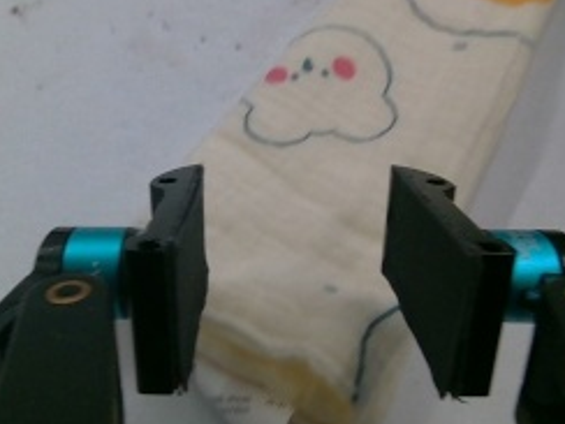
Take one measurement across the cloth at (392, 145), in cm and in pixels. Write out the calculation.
Real size ≈ 7.3 cm
Edge pixels: (255, 87), (476, 182)
Size in pixels = √((476 − 255)² + (182 − 87)²) = 241 px
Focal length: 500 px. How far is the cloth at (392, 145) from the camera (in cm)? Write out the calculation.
Distance = focal length × real size ÷ size in pixels = 500 × 7.3 ÷ 241 = 15.1 cm
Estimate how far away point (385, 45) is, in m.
0.17
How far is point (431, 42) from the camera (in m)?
0.18
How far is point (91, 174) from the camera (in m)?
0.16
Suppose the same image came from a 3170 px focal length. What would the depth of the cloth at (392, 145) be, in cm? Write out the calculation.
Distance = focal length × real size ÷ size in pixels = 3170 × 7.3 ÷ 241 = 96.0 cm
